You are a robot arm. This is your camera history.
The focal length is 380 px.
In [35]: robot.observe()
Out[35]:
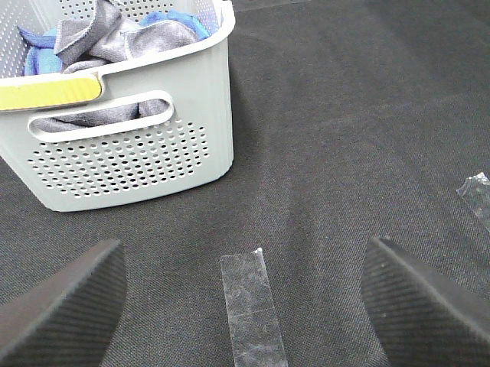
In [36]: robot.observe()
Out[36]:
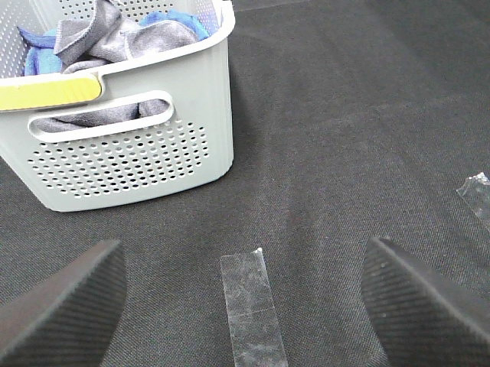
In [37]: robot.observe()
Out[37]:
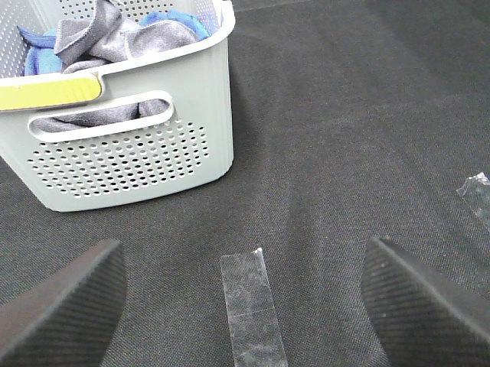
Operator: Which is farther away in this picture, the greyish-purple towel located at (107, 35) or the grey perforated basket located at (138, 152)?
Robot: The greyish-purple towel.
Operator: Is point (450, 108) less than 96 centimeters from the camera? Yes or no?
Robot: Yes.
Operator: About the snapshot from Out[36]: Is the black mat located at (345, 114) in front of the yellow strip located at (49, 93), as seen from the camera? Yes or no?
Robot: No.
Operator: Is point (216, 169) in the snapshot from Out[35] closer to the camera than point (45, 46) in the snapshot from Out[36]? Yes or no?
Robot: Yes.
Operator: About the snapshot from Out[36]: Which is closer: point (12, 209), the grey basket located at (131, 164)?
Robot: The grey basket located at (131, 164).
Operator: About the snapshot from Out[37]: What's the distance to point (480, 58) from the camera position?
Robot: ~59.2 centimeters.
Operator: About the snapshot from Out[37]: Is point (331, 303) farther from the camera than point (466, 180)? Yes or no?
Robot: No.
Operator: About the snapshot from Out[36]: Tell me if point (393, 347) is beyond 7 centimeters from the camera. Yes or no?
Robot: Yes.
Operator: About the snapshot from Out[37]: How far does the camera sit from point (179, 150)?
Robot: ~38.8 centimeters.
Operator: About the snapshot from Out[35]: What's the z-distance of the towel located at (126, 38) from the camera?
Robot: ~44.8 centimeters.
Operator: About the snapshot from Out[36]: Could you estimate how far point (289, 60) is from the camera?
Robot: ~61.2 centimeters.
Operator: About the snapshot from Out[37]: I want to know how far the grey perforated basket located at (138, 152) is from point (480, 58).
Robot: ~54.2 centimeters.
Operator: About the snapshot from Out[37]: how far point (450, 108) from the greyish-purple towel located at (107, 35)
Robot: ~45.5 centimeters.
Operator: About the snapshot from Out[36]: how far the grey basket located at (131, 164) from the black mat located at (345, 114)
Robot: ~29.8 centimeters.
